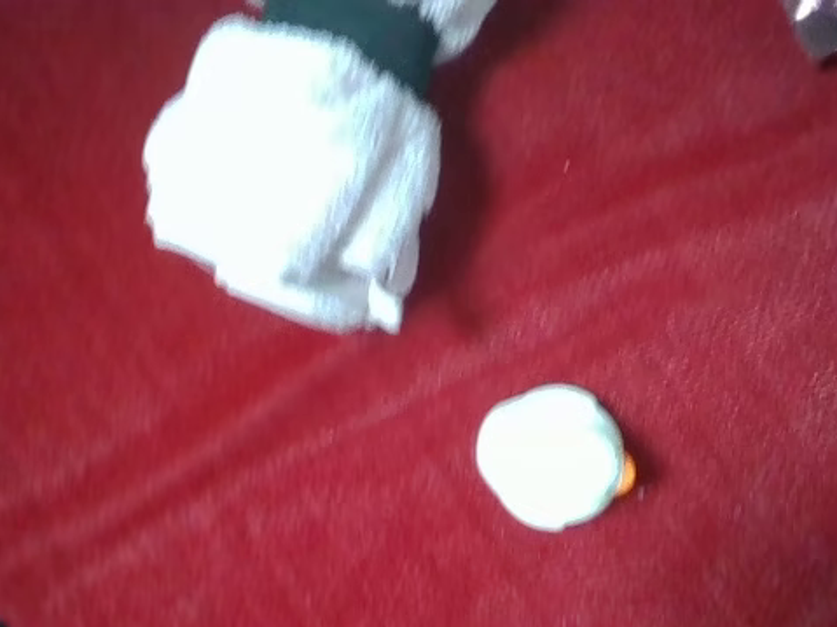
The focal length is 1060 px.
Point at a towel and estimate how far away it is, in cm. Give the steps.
Location: (294, 149)
Endpoints: (172, 99), (438, 173)
Size in the image = √((438 − 172)² + (173 − 99)²) = 276 px
Real size ≈ 9.0 cm
Depth = focal length × real size / size in the image = 1060 × 9.0 / 276 = 34.6 cm
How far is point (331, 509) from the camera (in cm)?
39.4
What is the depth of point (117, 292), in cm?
41.1
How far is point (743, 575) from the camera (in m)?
0.375
